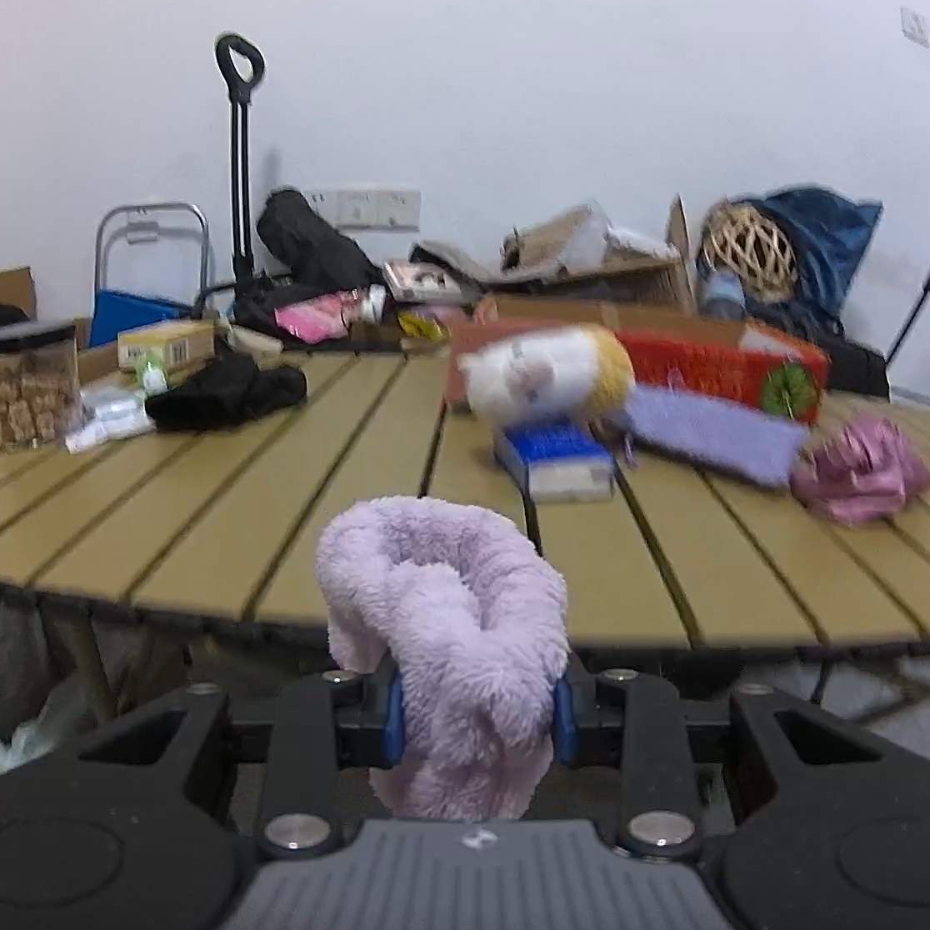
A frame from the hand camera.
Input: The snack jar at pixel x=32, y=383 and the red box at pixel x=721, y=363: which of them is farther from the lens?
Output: It's the red box.
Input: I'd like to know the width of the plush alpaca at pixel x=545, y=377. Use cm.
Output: About 5 centimeters, judging by the image.
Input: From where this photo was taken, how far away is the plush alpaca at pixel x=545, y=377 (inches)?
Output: Approximately 14 inches.
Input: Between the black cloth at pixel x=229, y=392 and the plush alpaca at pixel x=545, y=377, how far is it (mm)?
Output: I get 243 millimeters.
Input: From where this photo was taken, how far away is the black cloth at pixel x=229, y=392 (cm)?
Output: The black cloth at pixel x=229, y=392 sits about 44 centimeters away.
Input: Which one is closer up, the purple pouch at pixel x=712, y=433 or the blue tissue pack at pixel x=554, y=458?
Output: The blue tissue pack, I think.
